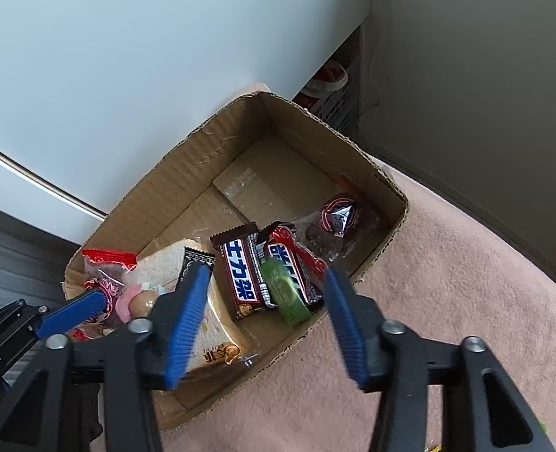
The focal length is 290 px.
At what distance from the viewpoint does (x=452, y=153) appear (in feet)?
2.337

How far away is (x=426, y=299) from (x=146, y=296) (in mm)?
212

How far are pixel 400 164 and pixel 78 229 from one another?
0.964 meters

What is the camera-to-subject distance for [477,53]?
394mm

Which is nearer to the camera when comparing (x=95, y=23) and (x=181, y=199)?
(x=95, y=23)

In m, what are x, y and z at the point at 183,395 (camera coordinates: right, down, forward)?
(-0.082, 0.155, 0.221)

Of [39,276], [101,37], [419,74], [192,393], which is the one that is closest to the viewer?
[101,37]

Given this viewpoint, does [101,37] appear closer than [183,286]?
No

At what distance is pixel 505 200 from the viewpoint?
0.685 meters

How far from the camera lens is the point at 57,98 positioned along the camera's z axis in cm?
16.6

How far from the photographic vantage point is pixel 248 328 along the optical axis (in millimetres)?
230

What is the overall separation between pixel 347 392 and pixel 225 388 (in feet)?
0.315

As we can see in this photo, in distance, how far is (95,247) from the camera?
22.7 cm

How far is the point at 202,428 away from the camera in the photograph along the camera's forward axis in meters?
0.211

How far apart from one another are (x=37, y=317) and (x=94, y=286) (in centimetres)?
5.9

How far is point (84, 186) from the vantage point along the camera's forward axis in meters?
0.237

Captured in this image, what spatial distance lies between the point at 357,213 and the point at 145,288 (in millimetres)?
163

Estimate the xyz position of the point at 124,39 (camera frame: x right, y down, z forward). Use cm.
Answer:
(-13.0, -15.5, 18.3)

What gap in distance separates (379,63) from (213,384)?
2.402 ft

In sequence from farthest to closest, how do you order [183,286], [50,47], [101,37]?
[101,37], [50,47], [183,286]

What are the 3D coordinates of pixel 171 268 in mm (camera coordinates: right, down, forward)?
(-84, 35, 220)

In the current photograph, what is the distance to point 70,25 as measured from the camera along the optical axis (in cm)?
13.6

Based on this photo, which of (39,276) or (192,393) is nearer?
(192,393)
